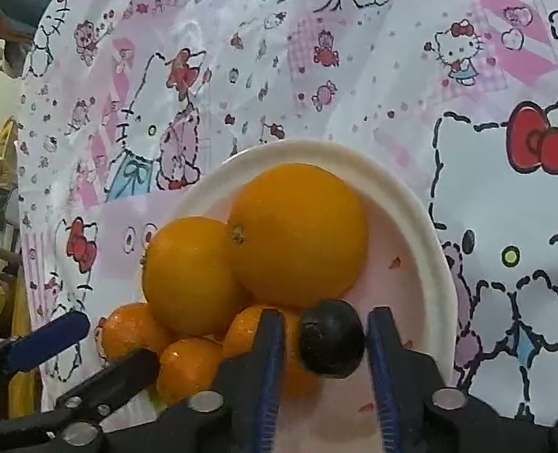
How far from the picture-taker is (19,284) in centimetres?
136.8

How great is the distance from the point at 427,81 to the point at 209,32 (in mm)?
195

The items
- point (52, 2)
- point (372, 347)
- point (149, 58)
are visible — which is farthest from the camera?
point (52, 2)

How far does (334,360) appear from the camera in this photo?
0.114 meters

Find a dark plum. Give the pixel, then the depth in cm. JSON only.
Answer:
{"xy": [330, 339], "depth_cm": 11.3}

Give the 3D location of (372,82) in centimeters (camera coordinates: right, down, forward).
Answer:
(4.7, -7.4, 20.4)

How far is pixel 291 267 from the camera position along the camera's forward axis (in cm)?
16.3

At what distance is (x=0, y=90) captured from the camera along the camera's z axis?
6.656ft

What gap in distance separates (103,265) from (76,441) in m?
0.243

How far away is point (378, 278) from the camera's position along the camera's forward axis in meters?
0.177

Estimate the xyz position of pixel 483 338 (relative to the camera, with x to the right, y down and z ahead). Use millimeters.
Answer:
(74, 42, 139)

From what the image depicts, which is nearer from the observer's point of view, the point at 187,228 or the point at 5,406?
the point at 187,228

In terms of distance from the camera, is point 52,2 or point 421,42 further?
point 52,2

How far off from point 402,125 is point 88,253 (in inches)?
9.79

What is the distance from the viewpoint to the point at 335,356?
0.372 feet

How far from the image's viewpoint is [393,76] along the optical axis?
0.195 metres

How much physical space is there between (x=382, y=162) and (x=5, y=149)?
6.863 feet

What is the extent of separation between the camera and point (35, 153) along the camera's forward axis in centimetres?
42.0
